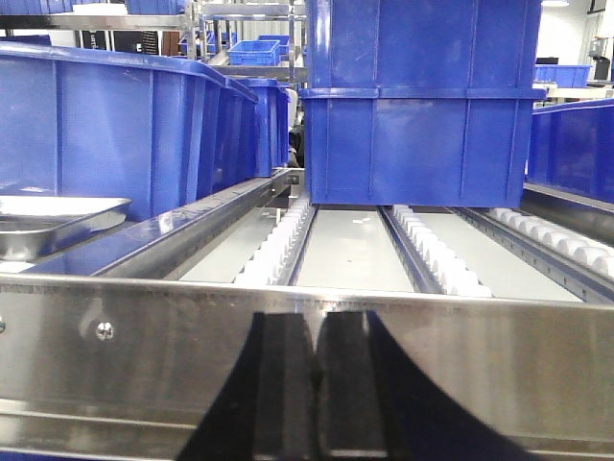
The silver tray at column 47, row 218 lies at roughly 46.1 cm from the camera.
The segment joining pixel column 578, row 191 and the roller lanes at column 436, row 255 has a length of 45.2 cm.
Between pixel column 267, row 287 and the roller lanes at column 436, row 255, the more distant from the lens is the roller lanes at column 436, row 255.
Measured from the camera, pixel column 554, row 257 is 50.1 cm away.
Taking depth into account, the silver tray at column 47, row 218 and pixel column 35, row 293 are 26.2 cm apart.
